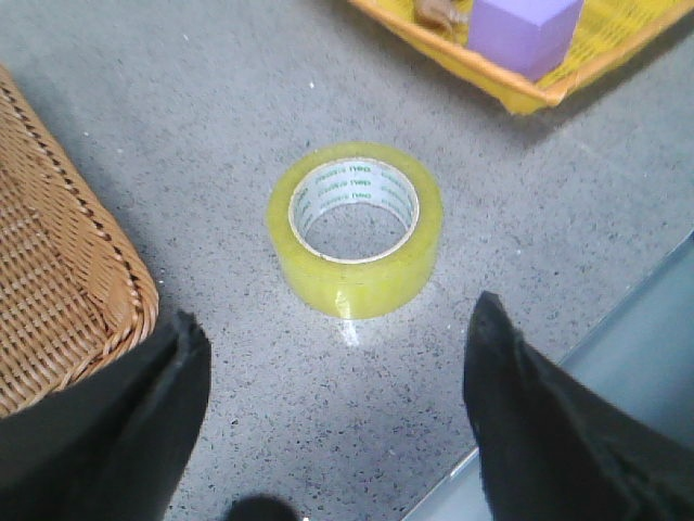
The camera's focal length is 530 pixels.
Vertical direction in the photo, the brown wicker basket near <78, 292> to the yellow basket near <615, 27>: up.
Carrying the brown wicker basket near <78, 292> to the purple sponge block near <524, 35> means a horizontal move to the right in the frame.
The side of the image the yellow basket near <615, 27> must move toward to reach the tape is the left.
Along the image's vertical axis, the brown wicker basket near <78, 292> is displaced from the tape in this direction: down.
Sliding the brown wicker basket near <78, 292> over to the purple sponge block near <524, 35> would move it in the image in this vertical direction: up.
